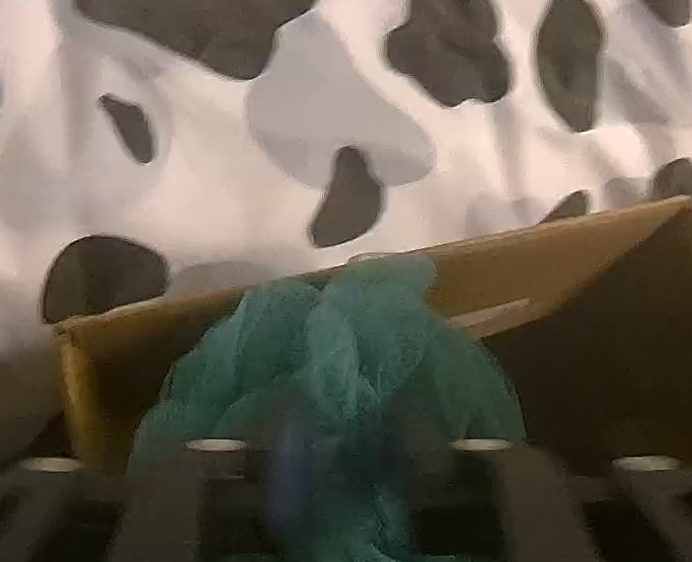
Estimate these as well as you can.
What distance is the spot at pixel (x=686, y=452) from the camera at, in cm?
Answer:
31.8
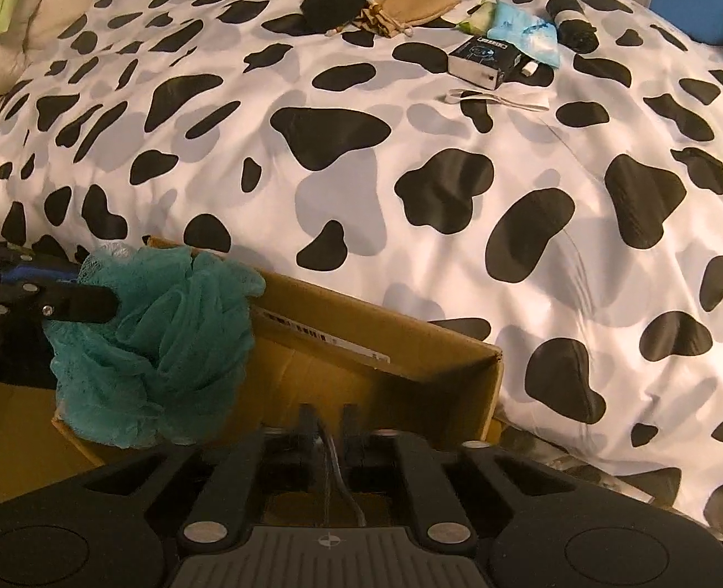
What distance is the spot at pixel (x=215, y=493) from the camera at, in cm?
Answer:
6.3
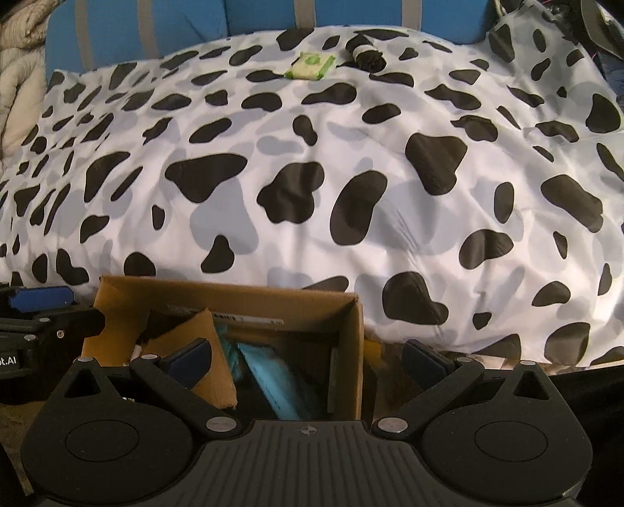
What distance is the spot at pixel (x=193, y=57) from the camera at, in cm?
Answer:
49.1
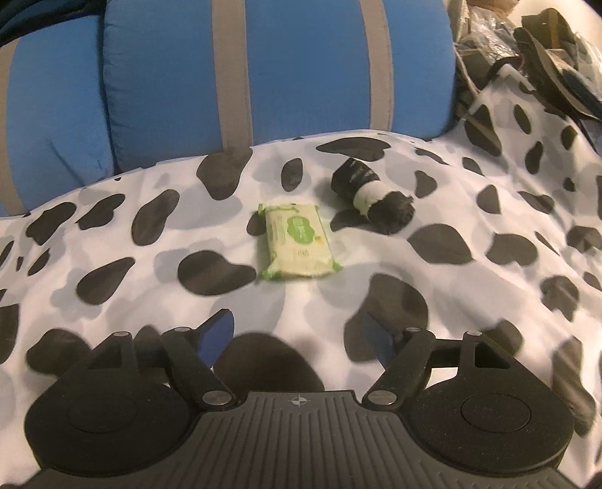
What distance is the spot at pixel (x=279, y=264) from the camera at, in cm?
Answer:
22.5
